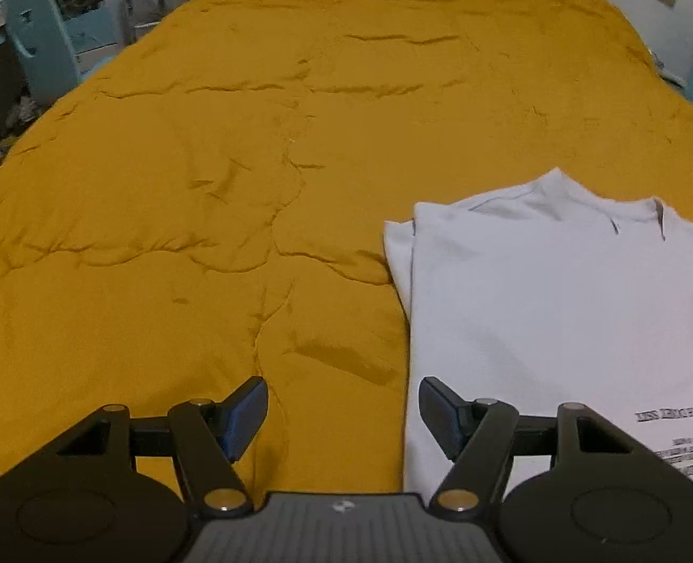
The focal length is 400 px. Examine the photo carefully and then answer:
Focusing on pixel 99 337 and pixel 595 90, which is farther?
pixel 595 90

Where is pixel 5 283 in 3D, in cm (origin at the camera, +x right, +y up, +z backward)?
(-30.6, 0.0, -26.1)

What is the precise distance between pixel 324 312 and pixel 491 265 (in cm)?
12.9

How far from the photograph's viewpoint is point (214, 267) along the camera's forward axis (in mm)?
291

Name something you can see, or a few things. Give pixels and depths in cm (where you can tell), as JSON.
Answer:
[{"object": "quilt", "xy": [235, 174], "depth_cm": 36.8}, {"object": "shirt", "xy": [553, 316], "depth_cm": 25.5}, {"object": "blue chair", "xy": [42, 36]}]

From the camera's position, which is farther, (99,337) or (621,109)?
(621,109)

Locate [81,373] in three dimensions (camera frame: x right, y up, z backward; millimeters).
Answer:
(-172, -59, -213)

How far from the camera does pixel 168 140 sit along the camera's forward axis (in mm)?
410

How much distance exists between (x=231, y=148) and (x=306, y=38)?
489mm

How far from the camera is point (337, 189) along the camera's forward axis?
0.361 m

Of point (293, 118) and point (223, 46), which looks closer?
point (293, 118)

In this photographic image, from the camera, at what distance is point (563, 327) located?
9.83 inches

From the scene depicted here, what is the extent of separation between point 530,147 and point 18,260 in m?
0.581

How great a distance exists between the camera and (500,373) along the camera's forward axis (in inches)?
8.87

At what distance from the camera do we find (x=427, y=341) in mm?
241

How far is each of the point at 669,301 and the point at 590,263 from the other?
9.4 centimetres

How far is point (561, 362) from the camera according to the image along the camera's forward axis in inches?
9.06

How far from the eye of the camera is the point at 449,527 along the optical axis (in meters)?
0.053
